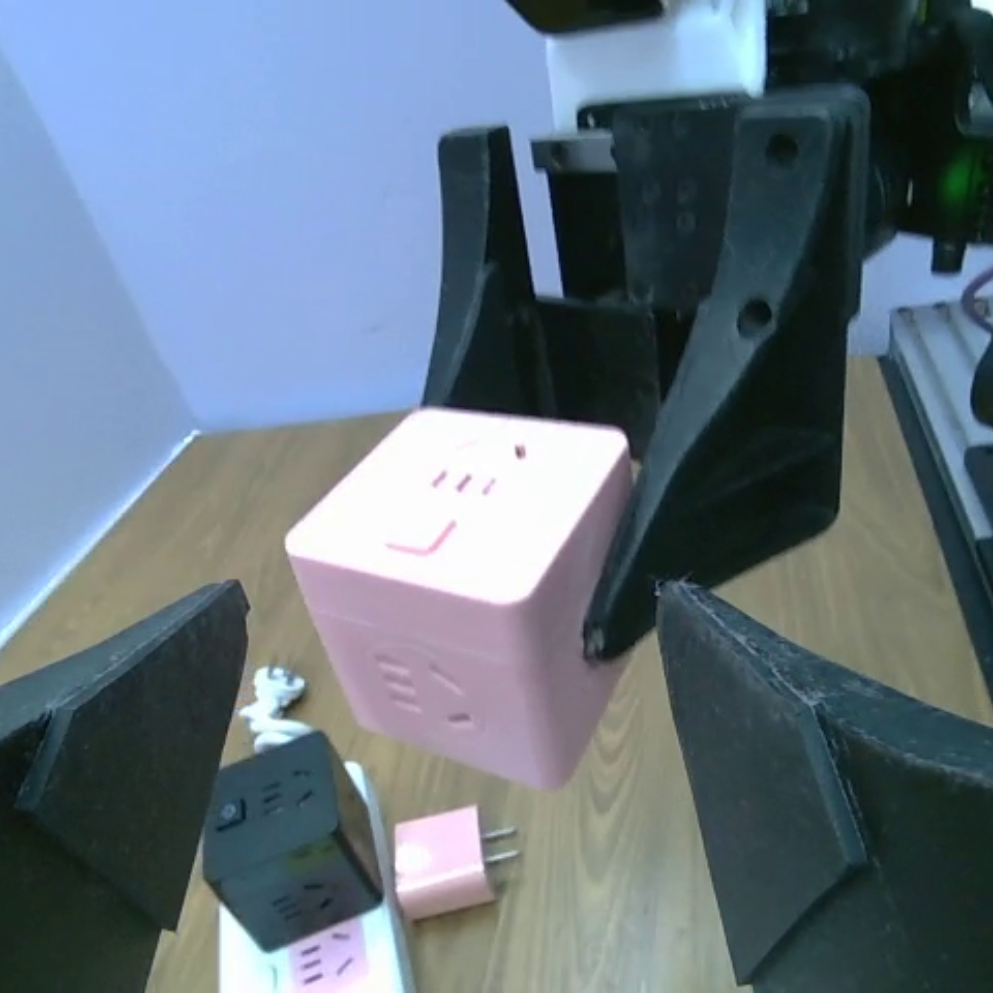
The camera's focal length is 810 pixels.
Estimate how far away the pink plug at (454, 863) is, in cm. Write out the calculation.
Physical size ≈ 4.1 cm
Edge pixels: (442, 814), (465, 907)
Size in pixels = √((465 - 442)² + (907 - 814)²) = 96 px
Depth = focal length × physical size / size in pixels = 810 × 4.1 / 96 = 34.6 cm
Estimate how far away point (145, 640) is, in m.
0.111
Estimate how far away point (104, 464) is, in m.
0.809
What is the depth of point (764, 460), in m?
0.191
